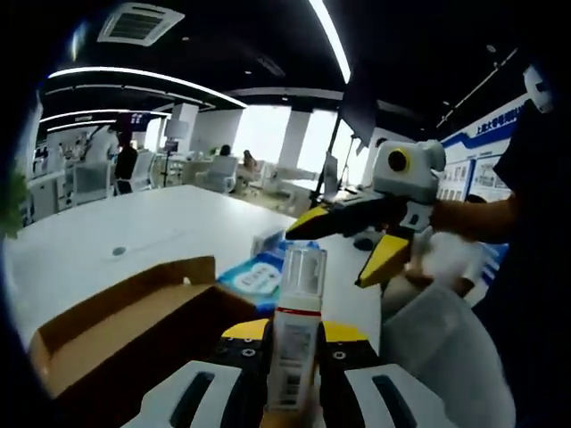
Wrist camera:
further back: the blue-white pack at (x=259, y=272) or the bottle at (x=297, y=330) - the blue-white pack
closer to camera (the surface at (x=226, y=369) vs the surface at (x=362, y=297)) - the surface at (x=226, y=369)
the surface at (x=207, y=155) or the table at (x=143, y=224) farther away - the surface at (x=207, y=155)
